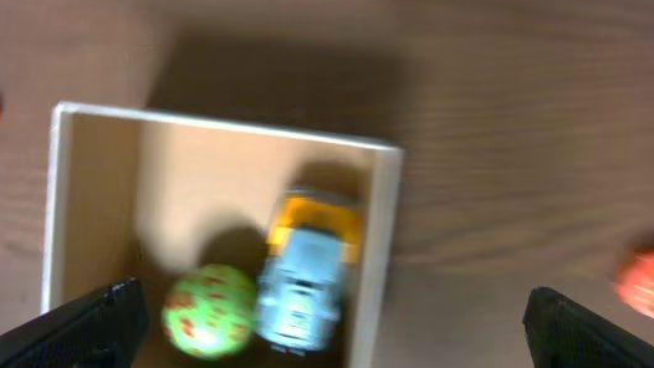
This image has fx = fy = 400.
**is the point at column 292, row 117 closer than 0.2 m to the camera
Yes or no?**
No

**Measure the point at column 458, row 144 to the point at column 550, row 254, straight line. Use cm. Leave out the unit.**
12.1

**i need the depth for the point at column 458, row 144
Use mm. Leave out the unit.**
321

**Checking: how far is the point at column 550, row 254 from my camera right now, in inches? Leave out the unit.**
13.2

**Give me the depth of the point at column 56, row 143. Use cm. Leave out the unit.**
21.7

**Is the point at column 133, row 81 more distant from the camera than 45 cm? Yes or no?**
No

